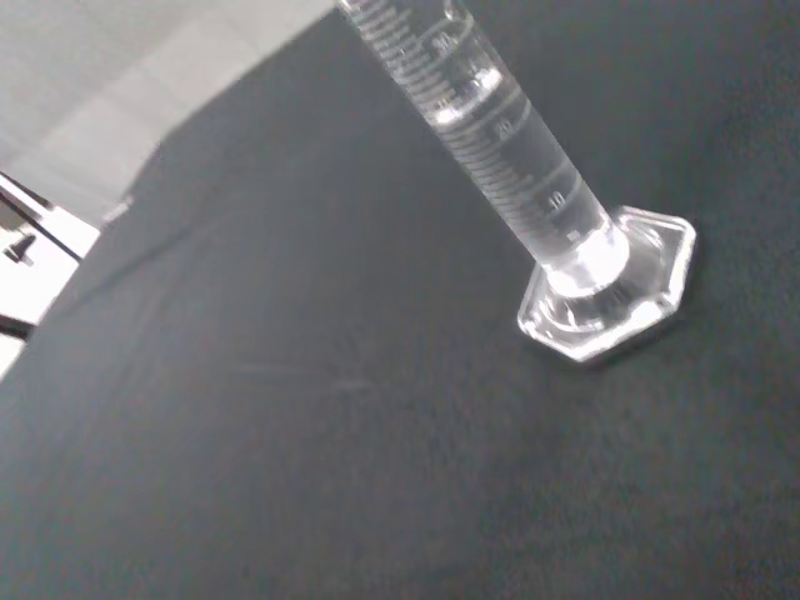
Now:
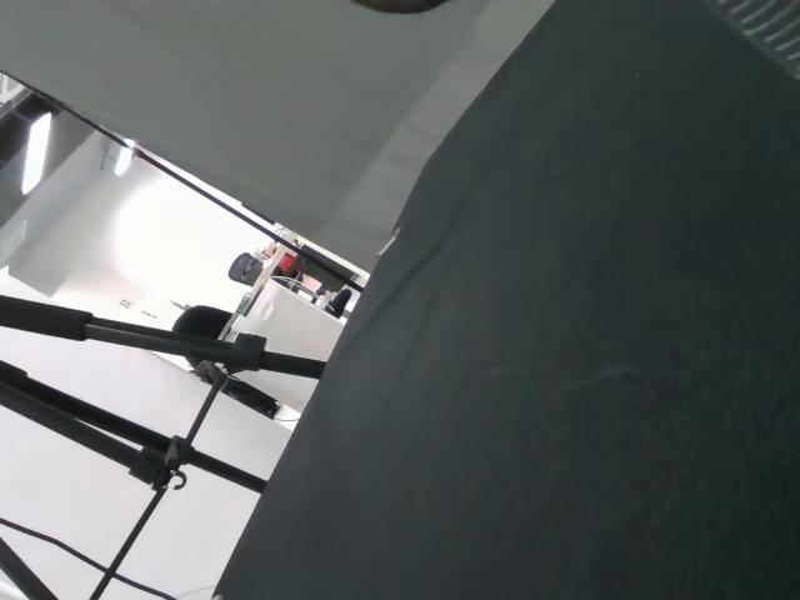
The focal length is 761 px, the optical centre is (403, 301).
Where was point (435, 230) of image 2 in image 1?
[180, 215]
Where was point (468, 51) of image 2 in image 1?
[216, 25]
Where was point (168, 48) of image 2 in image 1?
out of view
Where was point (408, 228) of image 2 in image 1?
[145, 202]
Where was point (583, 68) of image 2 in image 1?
[342, 108]
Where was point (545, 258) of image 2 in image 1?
[299, 275]
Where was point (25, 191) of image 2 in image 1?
out of view
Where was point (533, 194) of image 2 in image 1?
[289, 212]
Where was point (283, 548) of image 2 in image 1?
out of view
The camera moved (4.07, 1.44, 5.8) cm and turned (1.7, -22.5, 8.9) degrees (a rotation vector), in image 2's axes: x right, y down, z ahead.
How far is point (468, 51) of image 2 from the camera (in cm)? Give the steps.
In image 1: (216, 25)
Lens distortion: small
With the camera's turn undone = (216, 25) rotated by (-1.7, 22.5, -8.9) degrees = (481, 66)
Disparity in y = 66 − 51 = 15 px
Pixels from centre = 66 − 301 = -235 px
Depth = (focal length × move down − pixels from centre × move ahead) ÷ disparity = (761 × 1.44 − (-235) × 5.8) ÷ 15 = (1095.84 − (-1363)) ÷ 15 = 2458.84 ÷ 15 = 163.9 cm
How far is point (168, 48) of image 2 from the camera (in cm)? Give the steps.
In image 1: out of view, so can't triangulate
Depth ≈ 173.2 cm
